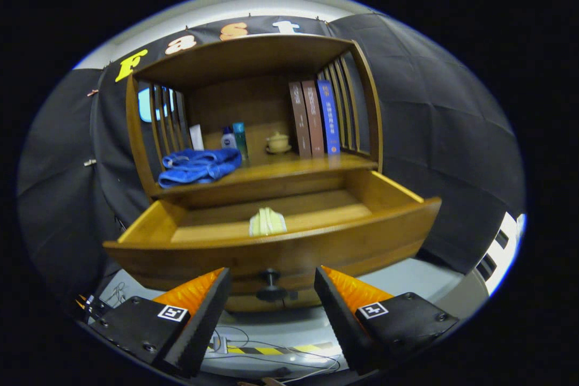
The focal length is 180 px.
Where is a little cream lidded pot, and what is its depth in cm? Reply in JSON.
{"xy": [279, 142], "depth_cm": 54.6}
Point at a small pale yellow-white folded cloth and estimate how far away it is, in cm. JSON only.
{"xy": [266, 221], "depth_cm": 34.9}
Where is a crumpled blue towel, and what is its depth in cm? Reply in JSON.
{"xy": [200, 164], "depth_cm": 38.2}
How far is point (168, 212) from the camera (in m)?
0.380
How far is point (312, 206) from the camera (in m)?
0.439
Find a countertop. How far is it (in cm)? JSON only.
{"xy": [296, 169], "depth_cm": 35.9}
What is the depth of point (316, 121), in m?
0.458
